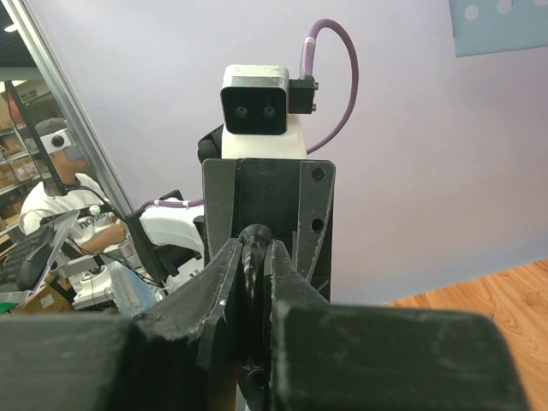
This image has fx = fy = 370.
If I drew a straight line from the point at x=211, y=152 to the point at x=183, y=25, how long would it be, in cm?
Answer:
49.9
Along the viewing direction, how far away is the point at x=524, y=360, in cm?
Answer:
58.1
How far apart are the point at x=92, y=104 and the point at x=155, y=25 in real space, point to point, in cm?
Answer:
21.1
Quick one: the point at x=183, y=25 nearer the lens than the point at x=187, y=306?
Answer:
Nope
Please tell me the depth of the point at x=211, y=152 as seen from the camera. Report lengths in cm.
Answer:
31.4
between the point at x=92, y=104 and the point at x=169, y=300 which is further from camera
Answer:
point at x=92, y=104
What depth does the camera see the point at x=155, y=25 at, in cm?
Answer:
69.7
